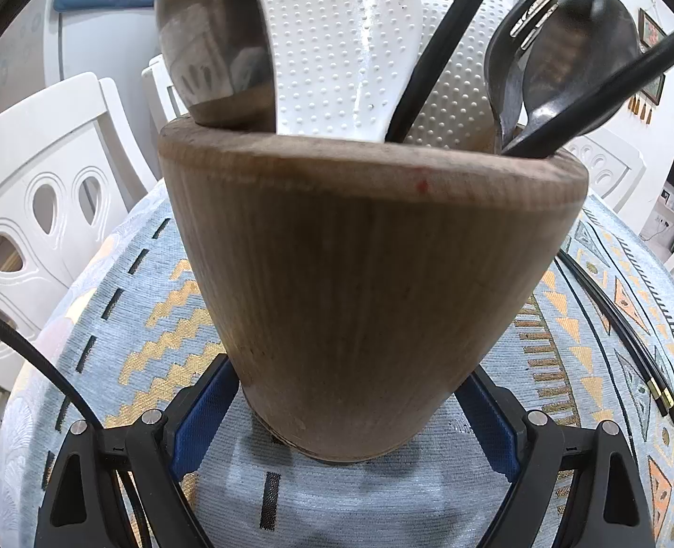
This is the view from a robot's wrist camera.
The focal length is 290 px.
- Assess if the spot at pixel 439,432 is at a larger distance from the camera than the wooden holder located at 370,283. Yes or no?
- yes
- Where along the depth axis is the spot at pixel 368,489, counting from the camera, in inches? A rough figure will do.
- 4in
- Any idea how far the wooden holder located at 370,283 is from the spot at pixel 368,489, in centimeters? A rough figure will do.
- 11cm
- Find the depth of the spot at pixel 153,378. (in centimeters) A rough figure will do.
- 14cm
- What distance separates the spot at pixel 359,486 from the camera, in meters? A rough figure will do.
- 0.11m
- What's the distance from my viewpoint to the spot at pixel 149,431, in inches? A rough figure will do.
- 3in
